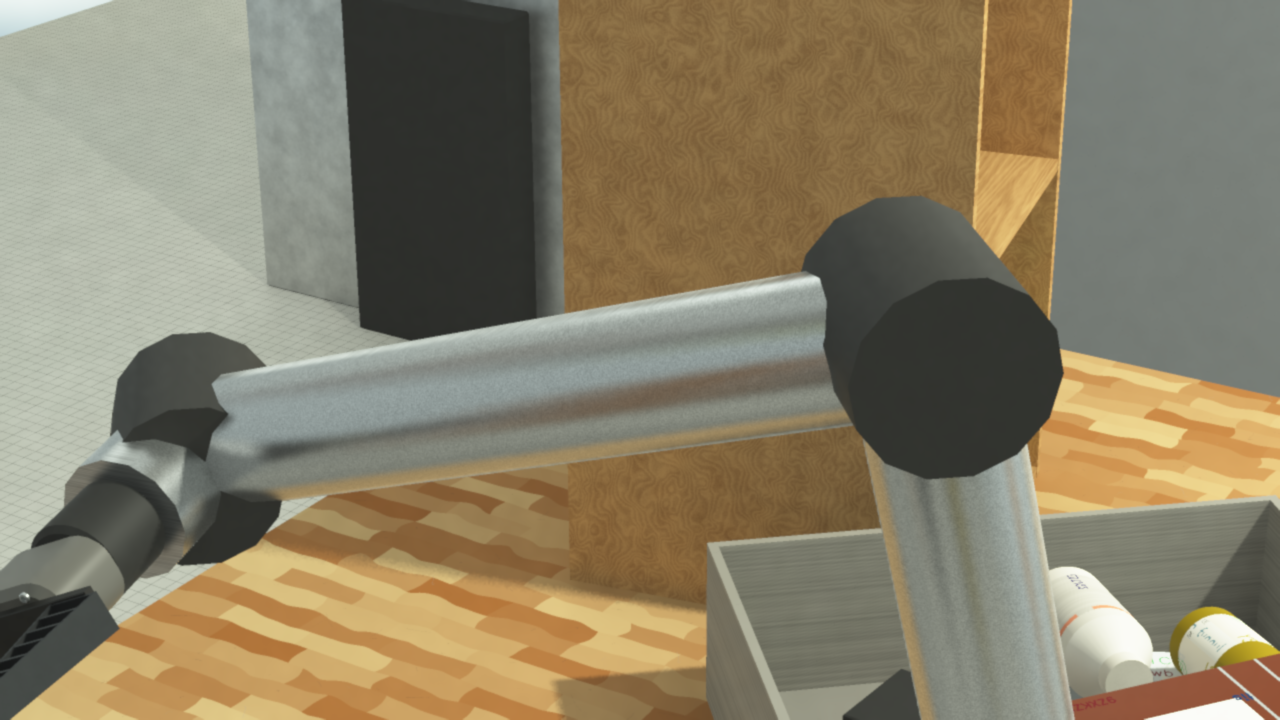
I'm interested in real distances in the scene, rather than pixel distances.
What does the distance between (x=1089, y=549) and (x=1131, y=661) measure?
0.207 meters

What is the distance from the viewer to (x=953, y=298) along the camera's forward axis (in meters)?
0.894

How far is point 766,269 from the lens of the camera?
5.283 feet

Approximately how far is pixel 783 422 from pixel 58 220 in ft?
14.196

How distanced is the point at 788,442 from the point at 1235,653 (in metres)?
0.366

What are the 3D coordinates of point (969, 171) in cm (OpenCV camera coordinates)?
(21.4, -12.2, 153.0)

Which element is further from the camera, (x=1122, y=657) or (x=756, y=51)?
(x=756, y=51)

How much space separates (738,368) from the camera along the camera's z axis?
0.962 meters

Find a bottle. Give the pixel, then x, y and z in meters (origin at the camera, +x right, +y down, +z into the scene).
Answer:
(1098,636), at (0.280, 0.169, 1.436)

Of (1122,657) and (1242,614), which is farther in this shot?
(1242,614)

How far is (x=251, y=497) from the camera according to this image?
1139mm

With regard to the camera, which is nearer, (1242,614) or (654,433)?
(654,433)

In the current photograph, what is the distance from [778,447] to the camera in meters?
1.660

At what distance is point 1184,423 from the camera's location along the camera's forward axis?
201.3 centimetres

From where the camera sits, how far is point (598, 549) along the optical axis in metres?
1.749

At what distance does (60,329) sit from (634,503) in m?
3.022

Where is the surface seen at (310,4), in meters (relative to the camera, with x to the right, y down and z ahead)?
(-0.616, -0.665, 4.406)

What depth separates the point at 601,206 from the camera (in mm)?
1638
